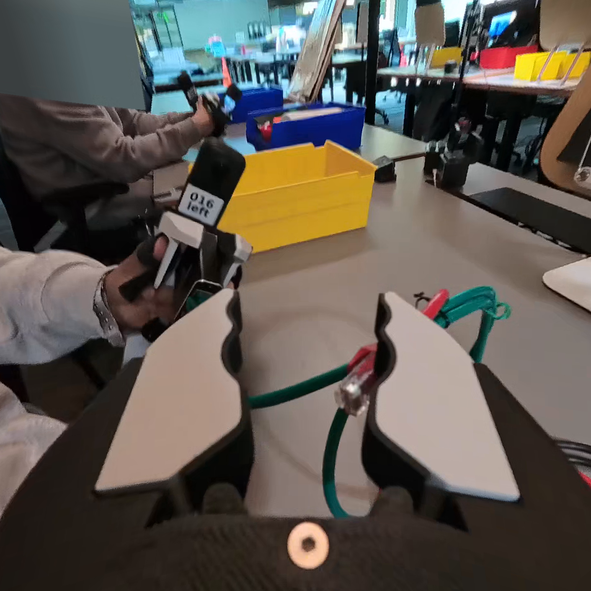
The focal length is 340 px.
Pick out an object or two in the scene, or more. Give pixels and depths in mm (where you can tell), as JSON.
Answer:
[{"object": "table", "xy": [409, 258], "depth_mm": 505}, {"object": "green cord", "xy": [328, 463]}]

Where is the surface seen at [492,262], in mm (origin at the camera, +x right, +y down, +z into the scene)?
(282, -45, 472)

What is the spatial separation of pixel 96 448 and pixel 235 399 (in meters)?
0.029

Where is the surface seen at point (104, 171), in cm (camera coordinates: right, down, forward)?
(-54.4, -34.9, 101.2)

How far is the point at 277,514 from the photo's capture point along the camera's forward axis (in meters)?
0.240

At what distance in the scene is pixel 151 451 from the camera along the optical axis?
0.221 feet

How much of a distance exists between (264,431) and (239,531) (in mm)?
262

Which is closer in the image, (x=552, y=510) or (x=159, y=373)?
(x=552, y=510)

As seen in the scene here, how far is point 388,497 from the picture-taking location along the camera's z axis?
2.27 inches

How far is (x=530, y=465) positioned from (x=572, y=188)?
16.40 inches

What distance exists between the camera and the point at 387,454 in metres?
0.068

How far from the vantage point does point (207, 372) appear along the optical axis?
87 mm

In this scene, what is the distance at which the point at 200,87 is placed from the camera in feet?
13.593

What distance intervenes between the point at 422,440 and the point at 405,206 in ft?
2.132

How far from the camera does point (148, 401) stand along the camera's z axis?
0.079 metres

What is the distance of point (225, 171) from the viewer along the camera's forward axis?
0.350 m

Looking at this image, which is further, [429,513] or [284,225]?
[284,225]
